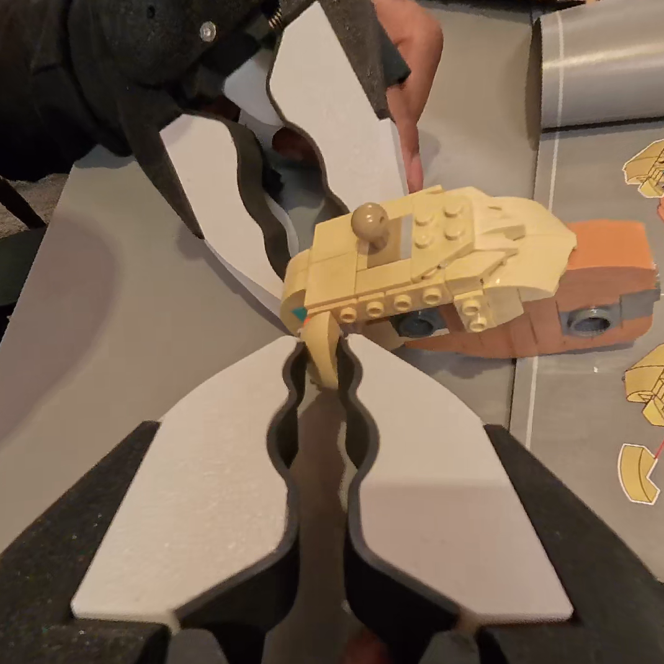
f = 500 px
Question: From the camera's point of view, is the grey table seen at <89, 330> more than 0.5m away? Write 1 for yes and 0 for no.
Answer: 0

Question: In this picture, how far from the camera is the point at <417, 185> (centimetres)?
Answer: about 19.6cm

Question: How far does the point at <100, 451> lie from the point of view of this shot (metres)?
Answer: about 0.200m

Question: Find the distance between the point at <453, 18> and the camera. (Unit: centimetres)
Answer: about 30.9cm

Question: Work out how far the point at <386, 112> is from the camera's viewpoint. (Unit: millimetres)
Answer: about 163mm

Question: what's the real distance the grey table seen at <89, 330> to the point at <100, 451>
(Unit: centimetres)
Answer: about 7.0cm

